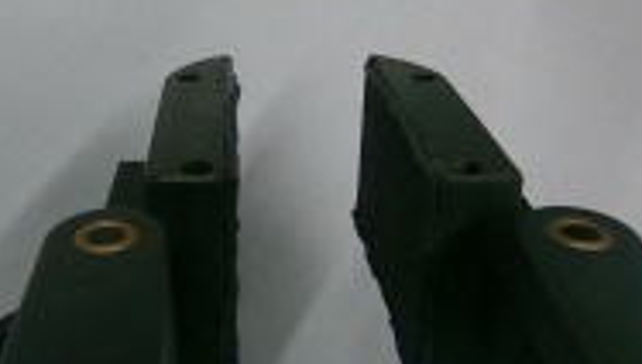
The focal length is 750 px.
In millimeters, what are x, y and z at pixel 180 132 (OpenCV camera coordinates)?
(-17, -6, 87)

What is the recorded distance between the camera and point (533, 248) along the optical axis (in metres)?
0.07

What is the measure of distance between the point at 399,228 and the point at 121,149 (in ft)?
0.17

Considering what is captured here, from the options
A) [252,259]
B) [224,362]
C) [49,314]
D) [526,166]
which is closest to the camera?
[49,314]

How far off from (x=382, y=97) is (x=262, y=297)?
0.04 m

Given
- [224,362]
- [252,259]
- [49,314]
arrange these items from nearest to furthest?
[49,314] < [224,362] < [252,259]

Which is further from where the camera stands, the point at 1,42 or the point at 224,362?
the point at 1,42

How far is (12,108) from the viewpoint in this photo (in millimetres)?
114

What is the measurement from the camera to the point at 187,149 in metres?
0.08

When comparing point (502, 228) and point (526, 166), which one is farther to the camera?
point (526, 166)

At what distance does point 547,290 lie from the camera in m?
0.07

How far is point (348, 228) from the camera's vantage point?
12.5 cm

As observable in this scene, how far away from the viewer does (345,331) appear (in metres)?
0.12

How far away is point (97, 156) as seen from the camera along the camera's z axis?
0.380 ft

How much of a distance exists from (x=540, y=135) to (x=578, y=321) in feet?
0.28

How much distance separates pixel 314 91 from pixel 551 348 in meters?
0.08

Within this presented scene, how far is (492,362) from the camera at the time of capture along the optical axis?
0.08 m

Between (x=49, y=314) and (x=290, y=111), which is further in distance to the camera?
(x=290, y=111)

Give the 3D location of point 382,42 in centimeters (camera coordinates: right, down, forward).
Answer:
(1.1, -2.6, 14.2)

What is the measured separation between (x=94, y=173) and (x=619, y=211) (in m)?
0.10

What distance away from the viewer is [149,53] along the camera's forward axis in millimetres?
126

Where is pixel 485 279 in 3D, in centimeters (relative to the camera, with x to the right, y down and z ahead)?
(1.7, 1.0, 8.3)
